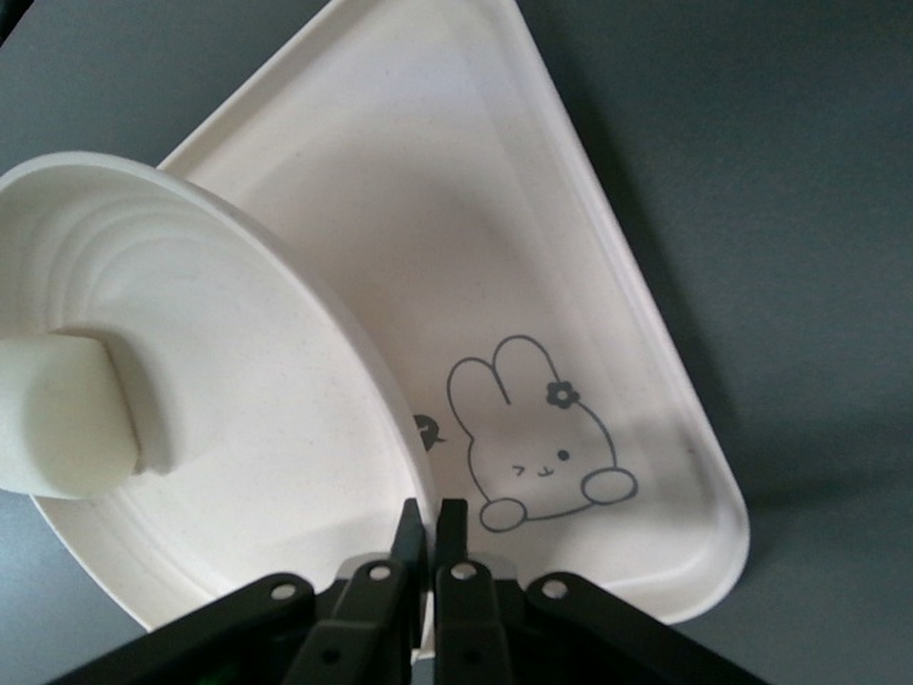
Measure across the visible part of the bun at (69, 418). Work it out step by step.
Actual size ≈ 5.6 cm
Edge pixels: (69, 336), (69, 498)
Size in pixels = 498 − 336 = 162 px
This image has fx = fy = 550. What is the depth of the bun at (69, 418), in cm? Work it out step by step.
Distance = focal length × actual size / size in pixels = 550 × 5.6 / 162 = 19.0 cm
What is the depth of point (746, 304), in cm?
15.2
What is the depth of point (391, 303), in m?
0.195
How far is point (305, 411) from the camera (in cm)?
17.7
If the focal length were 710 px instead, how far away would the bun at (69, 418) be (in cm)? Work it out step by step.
Distance = focal length × actual size / size in pixels = 710 × 5.6 / 162 = 24.5 cm
